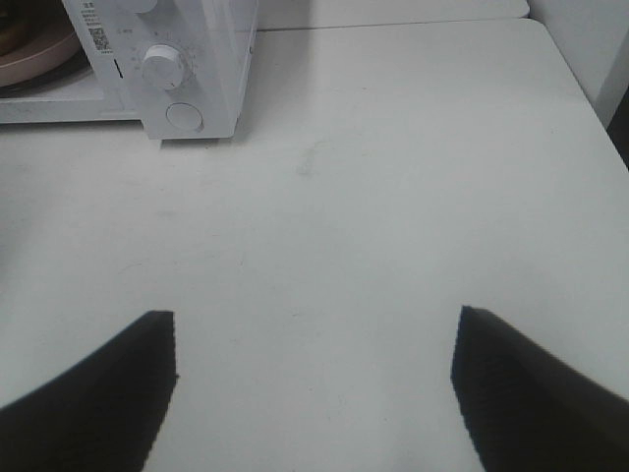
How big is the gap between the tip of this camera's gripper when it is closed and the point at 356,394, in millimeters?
250

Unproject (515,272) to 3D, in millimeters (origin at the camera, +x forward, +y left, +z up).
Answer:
(408, -166, -46)

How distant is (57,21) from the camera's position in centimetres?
60.2

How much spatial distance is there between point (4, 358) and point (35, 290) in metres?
0.06

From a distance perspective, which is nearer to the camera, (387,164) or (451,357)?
(451,357)

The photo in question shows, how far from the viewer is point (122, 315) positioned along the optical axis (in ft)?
1.33

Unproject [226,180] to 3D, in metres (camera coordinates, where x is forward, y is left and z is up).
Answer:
(0.503, 0.090, 0.037)

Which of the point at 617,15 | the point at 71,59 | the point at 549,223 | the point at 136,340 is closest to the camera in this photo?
the point at 136,340

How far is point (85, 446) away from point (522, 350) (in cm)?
7.8

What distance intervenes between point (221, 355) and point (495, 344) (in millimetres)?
309

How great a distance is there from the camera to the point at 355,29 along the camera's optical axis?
0.68m

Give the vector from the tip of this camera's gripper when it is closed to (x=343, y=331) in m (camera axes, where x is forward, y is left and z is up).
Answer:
(0.262, -0.022, -0.058)

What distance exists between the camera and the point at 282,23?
70.5cm

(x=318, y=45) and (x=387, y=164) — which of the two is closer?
(x=387, y=164)

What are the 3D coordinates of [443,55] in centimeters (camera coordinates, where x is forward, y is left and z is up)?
(62.7, -16.4, 20.5)

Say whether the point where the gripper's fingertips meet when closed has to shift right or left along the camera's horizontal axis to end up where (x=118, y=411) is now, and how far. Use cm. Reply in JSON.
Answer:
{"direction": "left", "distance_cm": 3.5}

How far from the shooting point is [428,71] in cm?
60.7

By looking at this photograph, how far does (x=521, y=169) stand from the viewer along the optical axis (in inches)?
19.16

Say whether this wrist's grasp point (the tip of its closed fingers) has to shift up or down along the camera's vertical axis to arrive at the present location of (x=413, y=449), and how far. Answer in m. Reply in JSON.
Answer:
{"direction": "down", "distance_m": 0.121}

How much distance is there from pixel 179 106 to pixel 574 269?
38.9 centimetres

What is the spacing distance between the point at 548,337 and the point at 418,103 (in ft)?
0.99

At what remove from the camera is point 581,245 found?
42.2 cm

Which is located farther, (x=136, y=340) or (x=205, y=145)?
(x=205, y=145)

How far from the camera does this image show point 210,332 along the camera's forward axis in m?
0.39

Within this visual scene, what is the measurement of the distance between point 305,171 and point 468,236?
0.17 meters

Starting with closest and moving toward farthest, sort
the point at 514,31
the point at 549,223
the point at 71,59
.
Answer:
the point at 549,223 → the point at 71,59 → the point at 514,31

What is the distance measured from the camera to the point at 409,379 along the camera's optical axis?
1.164 feet
